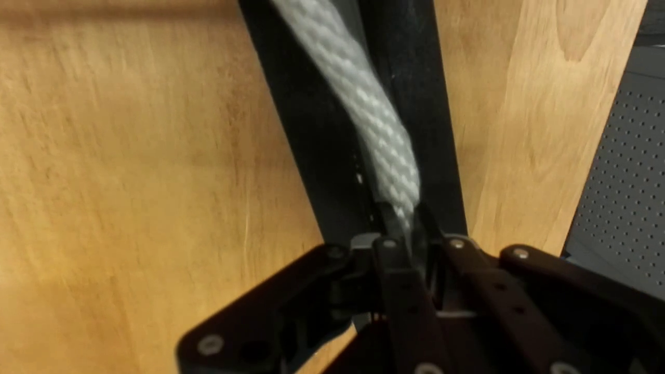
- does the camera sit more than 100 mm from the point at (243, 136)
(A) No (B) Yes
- B
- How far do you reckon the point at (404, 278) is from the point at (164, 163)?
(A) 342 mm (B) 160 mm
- B
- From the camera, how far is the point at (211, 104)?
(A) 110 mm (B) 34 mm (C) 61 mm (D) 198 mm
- D
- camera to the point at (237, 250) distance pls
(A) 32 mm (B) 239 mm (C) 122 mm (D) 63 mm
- B
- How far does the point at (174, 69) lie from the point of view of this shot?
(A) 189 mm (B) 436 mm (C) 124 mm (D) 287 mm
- A
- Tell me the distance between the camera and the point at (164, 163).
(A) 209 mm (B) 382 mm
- A
